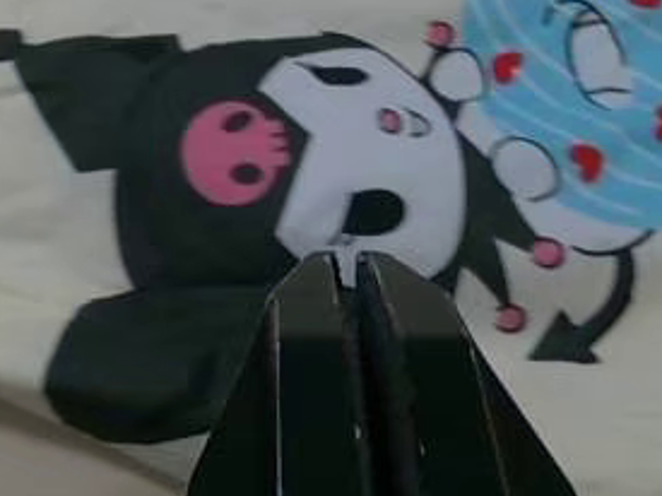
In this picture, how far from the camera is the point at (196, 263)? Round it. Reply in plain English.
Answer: Somewhere near 14 inches.
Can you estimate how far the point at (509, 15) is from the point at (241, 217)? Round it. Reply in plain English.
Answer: They're about 5 inches apart.
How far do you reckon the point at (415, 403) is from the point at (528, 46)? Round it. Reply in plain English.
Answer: Somewhere around 12 inches.
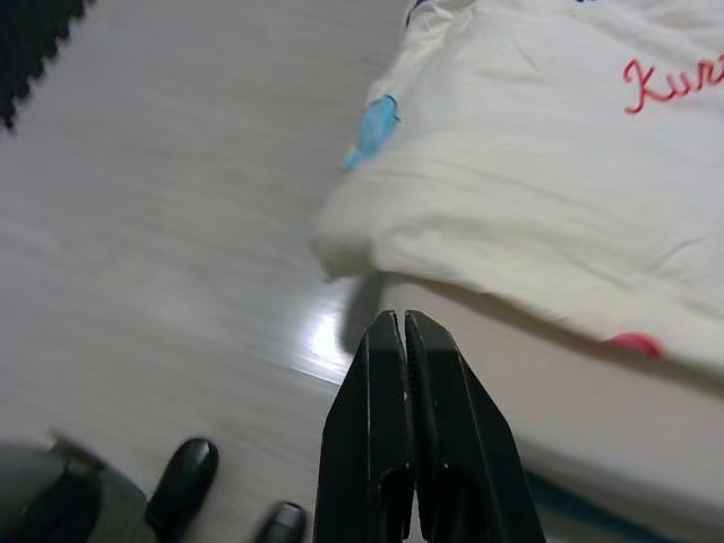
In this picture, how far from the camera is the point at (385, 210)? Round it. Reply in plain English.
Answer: Somewhere near 16 inches.
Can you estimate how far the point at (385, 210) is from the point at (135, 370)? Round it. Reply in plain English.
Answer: They're about 25 inches apart.
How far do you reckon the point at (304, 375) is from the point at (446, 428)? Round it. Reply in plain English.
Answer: Somewhere around 29 inches.
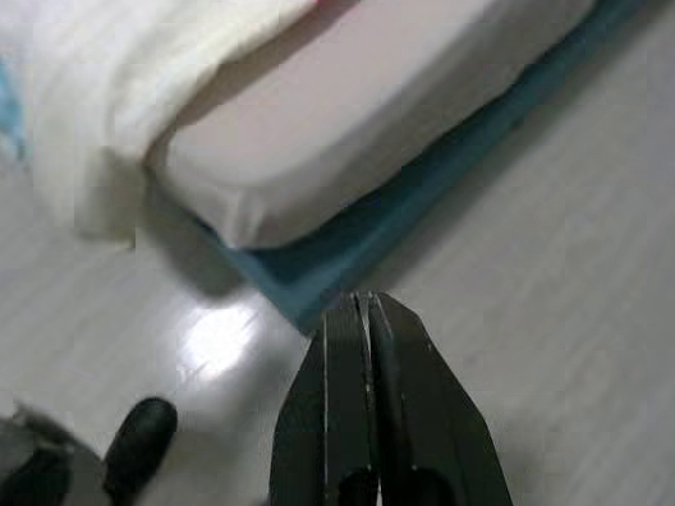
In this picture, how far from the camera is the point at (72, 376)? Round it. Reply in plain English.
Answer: Somewhere near 29 inches.
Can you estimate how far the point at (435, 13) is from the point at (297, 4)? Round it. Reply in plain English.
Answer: They're about 4 inches apart.
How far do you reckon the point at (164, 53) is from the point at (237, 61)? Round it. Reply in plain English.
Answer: Somewhere around 2 inches.
